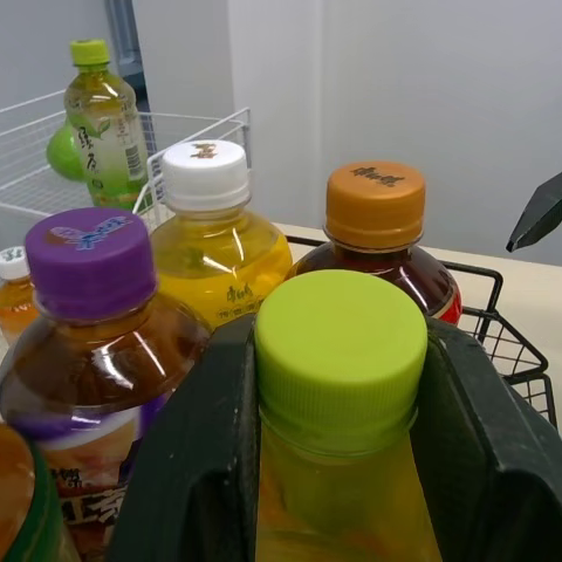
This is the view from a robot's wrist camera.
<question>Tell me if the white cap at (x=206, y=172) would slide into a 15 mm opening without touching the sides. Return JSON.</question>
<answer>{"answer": false}</answer>
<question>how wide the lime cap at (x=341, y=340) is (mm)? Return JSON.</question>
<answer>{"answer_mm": 28}</answer>
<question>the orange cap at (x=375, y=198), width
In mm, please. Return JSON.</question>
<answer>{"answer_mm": 29}</answer>
